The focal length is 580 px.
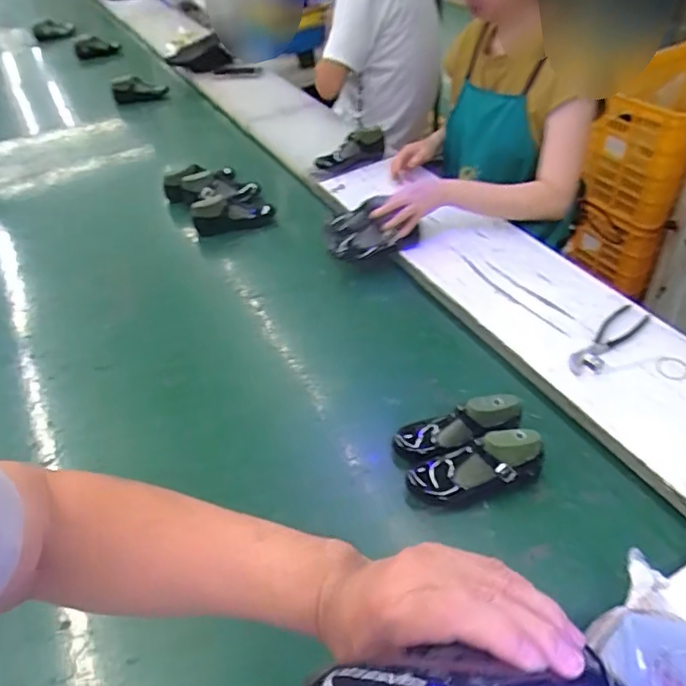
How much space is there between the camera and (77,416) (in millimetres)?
1035

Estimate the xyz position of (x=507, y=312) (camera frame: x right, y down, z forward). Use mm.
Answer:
(298, -55, 1047)

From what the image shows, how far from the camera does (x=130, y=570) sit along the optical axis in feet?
1.245

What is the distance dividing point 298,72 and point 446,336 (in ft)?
6.192

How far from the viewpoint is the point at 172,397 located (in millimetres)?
1015

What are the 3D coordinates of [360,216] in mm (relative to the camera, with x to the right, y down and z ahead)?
(36, -266, 1211)

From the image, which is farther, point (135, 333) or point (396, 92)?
point (396, 92)

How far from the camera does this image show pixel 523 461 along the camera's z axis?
31.35 inches

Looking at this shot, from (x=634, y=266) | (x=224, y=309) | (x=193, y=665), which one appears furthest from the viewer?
(x=634, y=266)

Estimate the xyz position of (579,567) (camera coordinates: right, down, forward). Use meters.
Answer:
(0.297, 0.281, 0.726)

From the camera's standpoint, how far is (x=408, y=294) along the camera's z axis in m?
1.182

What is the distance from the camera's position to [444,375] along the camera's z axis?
100.8 cm

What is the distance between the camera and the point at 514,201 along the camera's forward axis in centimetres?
120.3

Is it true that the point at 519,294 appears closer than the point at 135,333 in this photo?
Yes

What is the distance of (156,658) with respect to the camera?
2.263 ft

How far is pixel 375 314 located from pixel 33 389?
664mm

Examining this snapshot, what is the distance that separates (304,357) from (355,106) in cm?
117.0

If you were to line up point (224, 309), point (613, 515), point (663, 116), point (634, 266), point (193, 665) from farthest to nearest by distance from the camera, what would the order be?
1. point (634, 266)
2. point (663, 116)
3. point (224, 309)
4. point (613, 515)
5. point (193, 665)

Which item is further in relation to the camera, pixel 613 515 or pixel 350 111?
pixel 350 111

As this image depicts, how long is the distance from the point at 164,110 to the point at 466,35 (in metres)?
1.618

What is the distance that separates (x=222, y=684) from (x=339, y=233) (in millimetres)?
842

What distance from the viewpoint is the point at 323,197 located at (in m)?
1.569

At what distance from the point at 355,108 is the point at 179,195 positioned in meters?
0.707
